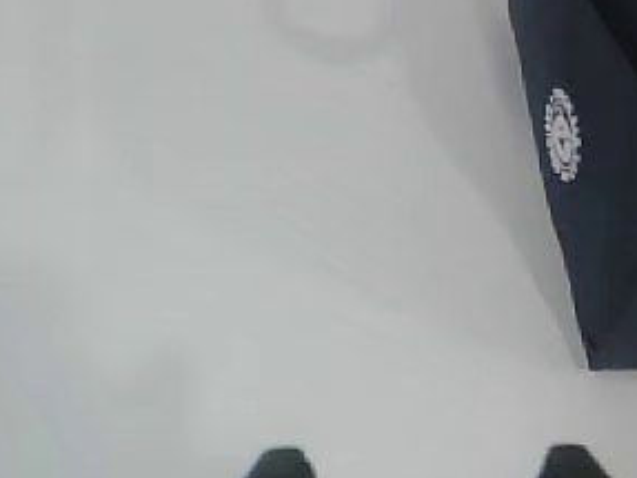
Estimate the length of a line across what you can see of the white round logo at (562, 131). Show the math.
True size ≈ 3.4 cm
Edge pixels: (562, 90), (562, 181)
Size in the image = 181 - 90 = 91 px
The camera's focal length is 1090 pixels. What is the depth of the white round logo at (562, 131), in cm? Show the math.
Distance = focal length · true size / size in the image = 1090 · 3.4 / 91 = 40.7 cm
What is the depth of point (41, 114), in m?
0.506
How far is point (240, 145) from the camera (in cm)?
48.9
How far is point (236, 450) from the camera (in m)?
0.403
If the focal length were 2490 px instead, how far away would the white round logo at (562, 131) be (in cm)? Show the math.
Distance = focal length · true size / size in the image = 2490 · 3.4 / 91 = 93.0 cm
